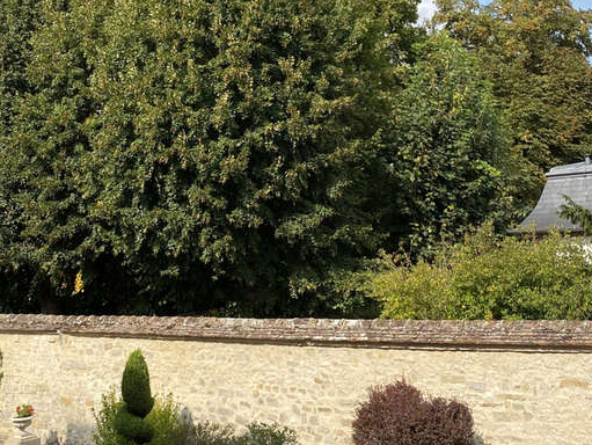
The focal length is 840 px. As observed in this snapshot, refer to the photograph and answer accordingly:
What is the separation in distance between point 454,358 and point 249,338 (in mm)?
3085

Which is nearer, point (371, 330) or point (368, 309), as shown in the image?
point (371, 330)

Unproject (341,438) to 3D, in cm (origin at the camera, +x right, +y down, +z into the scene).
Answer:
(59, 288, 1158)

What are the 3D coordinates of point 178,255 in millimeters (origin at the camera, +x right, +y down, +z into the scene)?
(-2346, 650, 16753)

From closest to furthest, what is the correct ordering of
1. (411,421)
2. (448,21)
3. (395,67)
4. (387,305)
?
1. (411,421)
2. (387,305)
3. (395,67)
4. (448,21)

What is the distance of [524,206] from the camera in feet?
90.8

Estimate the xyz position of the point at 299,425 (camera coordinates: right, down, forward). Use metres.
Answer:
(0.03, 2.80, 11.90)

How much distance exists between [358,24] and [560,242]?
694 cm

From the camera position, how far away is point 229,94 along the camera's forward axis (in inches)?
626

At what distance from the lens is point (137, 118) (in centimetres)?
1622

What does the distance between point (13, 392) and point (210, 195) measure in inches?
199

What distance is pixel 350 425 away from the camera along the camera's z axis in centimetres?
1150

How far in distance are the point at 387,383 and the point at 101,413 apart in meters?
5.37

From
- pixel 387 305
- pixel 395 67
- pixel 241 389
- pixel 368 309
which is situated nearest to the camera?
pixel 241 389

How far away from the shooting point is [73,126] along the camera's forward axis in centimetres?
1786

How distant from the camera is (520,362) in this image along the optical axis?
10.3 metres

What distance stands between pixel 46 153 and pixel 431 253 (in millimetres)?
8838

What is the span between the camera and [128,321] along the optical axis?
13811 mm

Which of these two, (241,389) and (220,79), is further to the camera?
(220,79)

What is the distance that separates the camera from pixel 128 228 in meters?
16.7

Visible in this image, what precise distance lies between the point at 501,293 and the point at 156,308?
7.78m

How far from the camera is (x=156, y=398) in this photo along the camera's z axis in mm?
13330
